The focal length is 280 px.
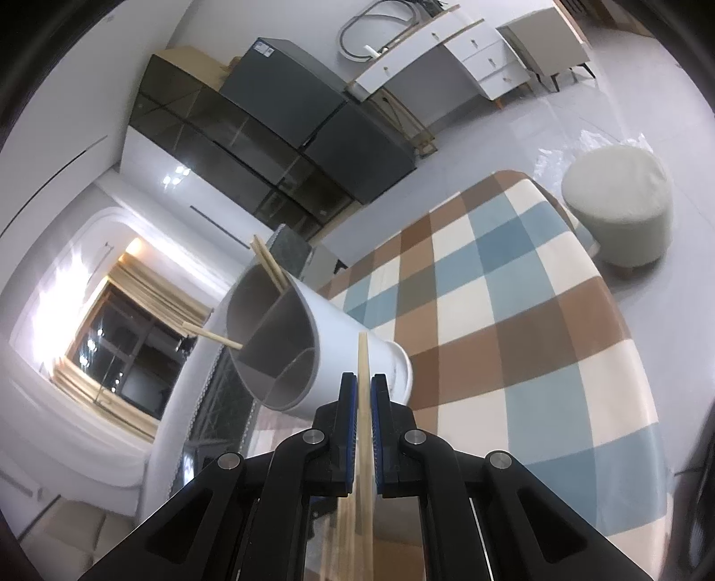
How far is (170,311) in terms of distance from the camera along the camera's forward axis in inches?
134.39

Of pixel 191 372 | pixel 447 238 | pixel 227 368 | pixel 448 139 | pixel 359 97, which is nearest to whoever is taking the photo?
pixel 447 238

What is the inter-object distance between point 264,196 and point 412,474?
2.319m

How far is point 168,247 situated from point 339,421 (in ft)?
9.962

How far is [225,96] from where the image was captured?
1220mm

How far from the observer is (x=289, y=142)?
1.514 metres

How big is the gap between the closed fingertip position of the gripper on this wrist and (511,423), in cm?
12.2

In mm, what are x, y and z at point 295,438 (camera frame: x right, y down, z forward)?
(-21, 39, 75)

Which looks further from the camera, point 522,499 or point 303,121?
point 303,121

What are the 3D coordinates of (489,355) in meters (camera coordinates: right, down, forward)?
(0.106, 0.039, 0.216)

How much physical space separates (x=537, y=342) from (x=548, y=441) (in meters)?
0.080

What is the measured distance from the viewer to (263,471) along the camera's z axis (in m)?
0.066

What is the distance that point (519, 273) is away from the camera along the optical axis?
234mm

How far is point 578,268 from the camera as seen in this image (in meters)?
0.182

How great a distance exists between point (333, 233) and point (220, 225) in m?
1.160

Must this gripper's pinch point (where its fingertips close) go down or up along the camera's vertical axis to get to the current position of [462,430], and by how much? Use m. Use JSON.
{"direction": "down", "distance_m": 0.059}

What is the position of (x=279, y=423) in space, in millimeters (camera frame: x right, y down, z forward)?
(-142, 188, 414)

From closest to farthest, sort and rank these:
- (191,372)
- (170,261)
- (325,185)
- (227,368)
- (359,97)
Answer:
(227,368) < (191,372) < (359,97) < (325,185) < (170,261)

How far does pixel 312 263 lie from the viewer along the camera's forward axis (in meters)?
1.175

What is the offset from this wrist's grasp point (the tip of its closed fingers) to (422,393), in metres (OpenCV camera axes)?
(0.054, 0.042, 0.119)

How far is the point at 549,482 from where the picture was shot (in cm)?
12.1

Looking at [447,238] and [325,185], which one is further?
[325,185]

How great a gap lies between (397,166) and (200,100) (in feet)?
5.192

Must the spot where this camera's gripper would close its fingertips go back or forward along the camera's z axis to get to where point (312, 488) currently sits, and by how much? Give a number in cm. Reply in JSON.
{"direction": "back", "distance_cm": 6.5}

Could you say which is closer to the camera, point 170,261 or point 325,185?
point 325,185

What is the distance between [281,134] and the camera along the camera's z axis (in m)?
1.464

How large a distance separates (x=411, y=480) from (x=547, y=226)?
0.275m
